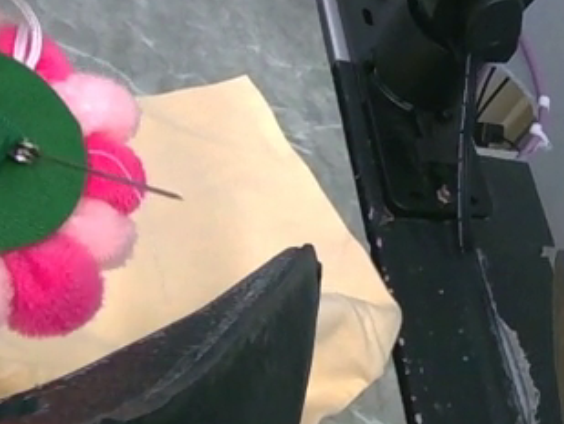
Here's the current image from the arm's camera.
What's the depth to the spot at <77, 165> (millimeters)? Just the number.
159
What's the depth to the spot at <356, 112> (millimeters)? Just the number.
483
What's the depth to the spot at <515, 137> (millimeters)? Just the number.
519
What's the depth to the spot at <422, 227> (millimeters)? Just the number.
449
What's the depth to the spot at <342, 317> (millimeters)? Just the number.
360
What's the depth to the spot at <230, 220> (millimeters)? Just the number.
411
